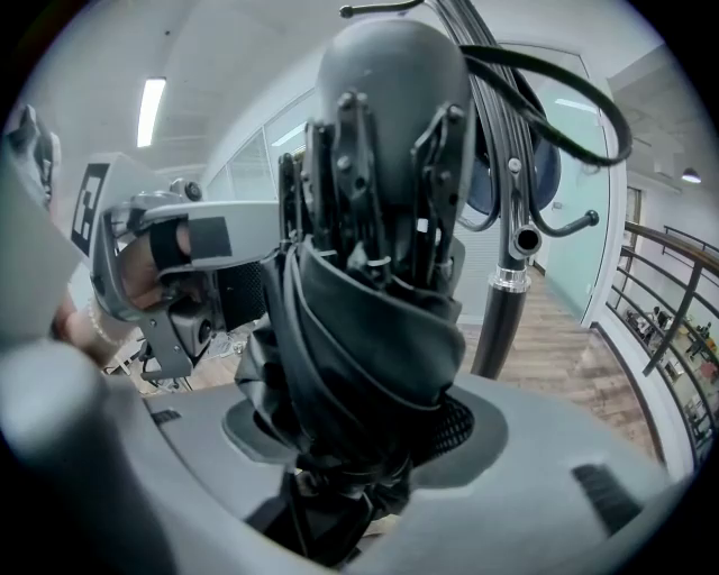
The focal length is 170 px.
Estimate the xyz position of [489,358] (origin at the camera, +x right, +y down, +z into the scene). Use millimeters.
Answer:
(191, 115, 205)

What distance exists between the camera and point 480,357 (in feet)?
0.714

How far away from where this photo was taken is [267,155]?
1.588m

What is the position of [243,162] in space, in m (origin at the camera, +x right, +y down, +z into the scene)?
(-1.657, -1.684, 1.798)

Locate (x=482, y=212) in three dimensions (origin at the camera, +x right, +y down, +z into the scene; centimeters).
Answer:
(15.7, -9.0, 18.3)

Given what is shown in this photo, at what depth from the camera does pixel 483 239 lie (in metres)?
1.085

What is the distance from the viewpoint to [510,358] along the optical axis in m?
0.923

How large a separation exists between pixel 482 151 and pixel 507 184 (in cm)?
8.3

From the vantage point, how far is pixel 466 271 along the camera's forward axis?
49.25 inches

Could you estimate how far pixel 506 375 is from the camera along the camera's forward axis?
0.823 meters

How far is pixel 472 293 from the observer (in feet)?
4.294

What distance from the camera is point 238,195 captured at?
83.48 inches

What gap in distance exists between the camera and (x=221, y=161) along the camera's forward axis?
1.931 m
